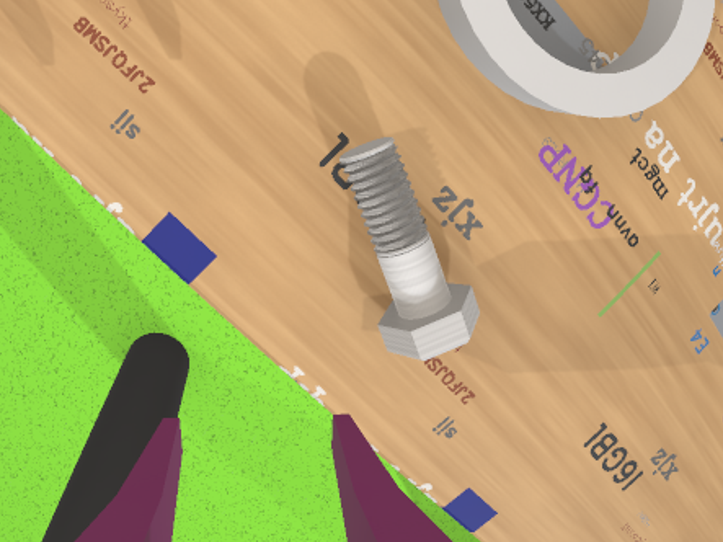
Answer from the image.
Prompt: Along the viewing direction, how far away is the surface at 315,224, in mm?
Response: about 231 millimeters

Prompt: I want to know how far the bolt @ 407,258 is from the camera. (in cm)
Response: about 21.3 centimeters

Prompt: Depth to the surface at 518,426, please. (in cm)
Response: about 26.9 centimeters

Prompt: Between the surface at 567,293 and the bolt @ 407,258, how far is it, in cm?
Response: about 8.0 centimeters

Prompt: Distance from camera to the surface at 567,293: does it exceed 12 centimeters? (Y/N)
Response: Y

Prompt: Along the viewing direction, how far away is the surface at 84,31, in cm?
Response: about 19.8 centimeters

